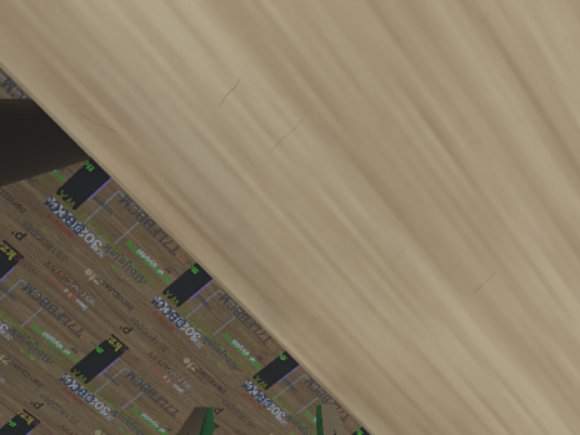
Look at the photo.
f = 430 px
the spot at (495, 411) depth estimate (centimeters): 15
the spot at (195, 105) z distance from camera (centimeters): 12
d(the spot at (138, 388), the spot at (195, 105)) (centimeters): 88
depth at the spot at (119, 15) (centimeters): 11
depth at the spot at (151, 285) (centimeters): 81
